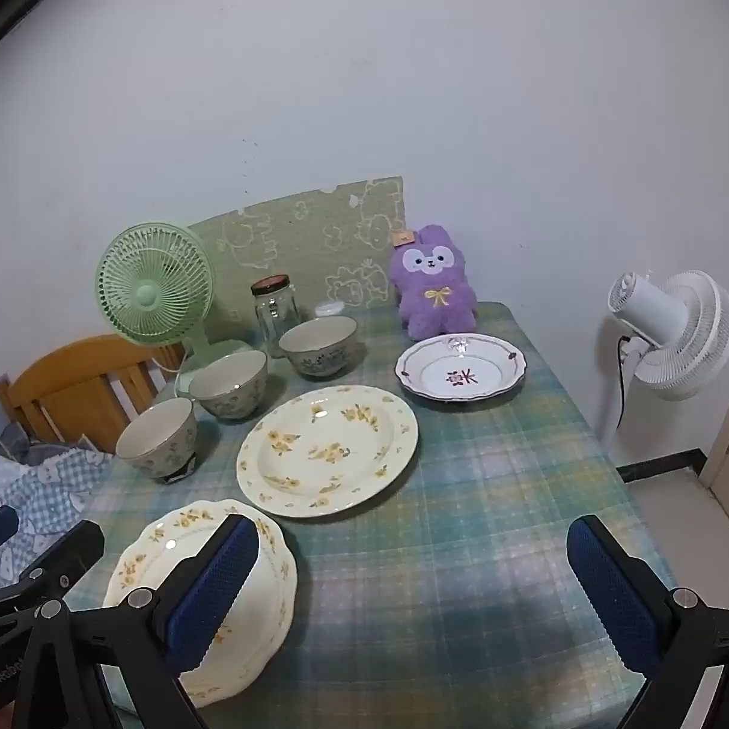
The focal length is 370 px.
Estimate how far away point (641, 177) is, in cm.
57.0
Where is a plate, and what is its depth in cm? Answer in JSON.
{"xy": [330, 449], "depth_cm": 41.5}
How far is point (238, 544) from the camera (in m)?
0.094
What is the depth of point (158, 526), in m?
0.304
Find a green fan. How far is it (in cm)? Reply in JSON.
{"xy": [156, 280], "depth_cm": 42.8}
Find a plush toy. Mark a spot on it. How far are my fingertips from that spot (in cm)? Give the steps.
Where the fingertips would meet: at (415, 514), depth ≈ 12.9 cm
Plush toy: at (427, 270), depth ≈ 59.2 cm
Forward = object depth - fingertip depth = 59.2 - 12.9 = 46.3 cm
Right of the fingertips ≈ 2.3 cm
Down from the fingertips ≈ -27.5 cm
Distance = sqrt(forward^2 + right^2 + down^2) = sqrt(46.3^2 + 2.3^2 + (-27.5)^2) = 53.9 cm
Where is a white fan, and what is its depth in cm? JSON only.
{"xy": [684, 321], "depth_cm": 55.7}
